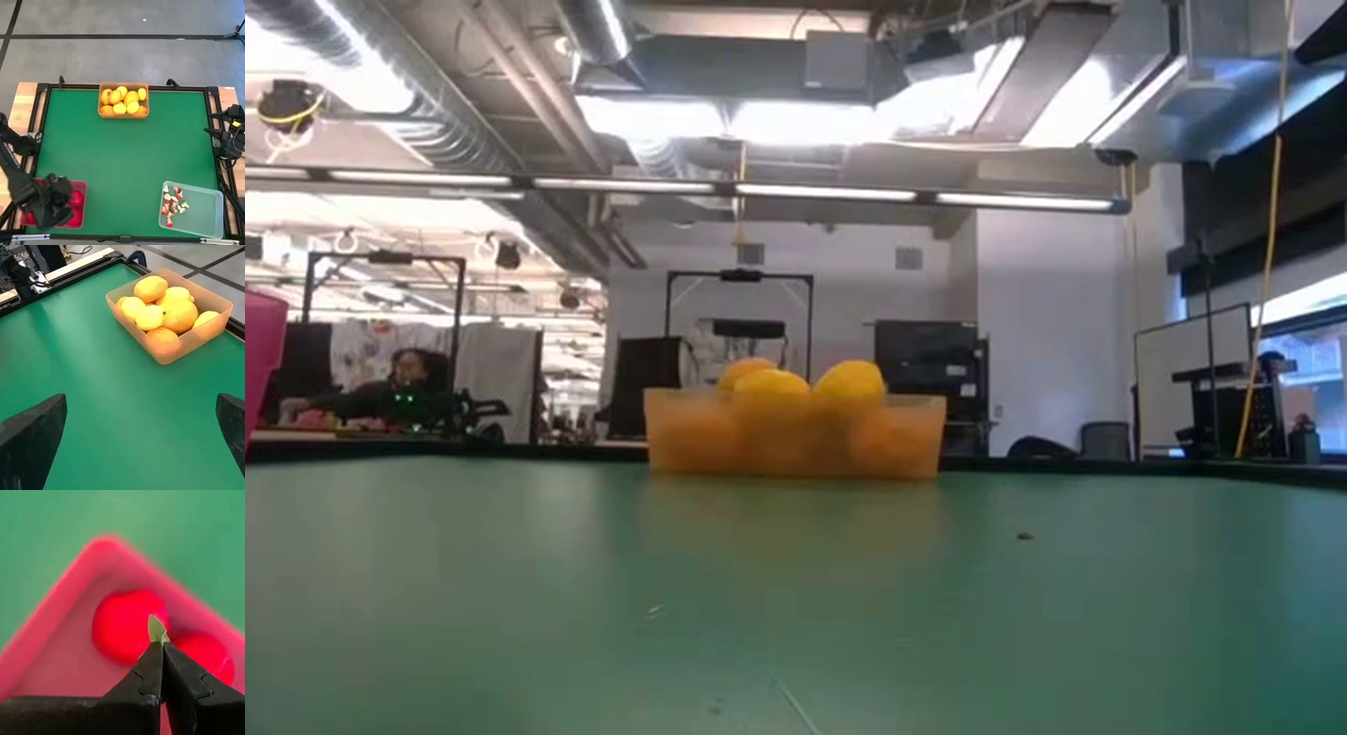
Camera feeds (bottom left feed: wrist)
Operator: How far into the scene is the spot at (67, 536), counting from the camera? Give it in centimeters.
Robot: 24.3 centimeters
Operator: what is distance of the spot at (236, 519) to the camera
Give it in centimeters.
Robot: 26.1 centimeters
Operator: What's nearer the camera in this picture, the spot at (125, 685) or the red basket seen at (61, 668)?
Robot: the spot at (125, 685)
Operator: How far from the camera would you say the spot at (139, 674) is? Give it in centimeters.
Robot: 7.1 centimeters
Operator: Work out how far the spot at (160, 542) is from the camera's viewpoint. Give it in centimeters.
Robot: 25.2 centimeters
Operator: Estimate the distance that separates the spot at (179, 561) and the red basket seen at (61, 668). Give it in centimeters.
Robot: 17.6 centimeters
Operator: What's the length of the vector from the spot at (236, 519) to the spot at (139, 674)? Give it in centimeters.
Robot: 26.8 centimeters
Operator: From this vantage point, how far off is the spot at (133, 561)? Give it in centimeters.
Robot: 24.8 centimeters
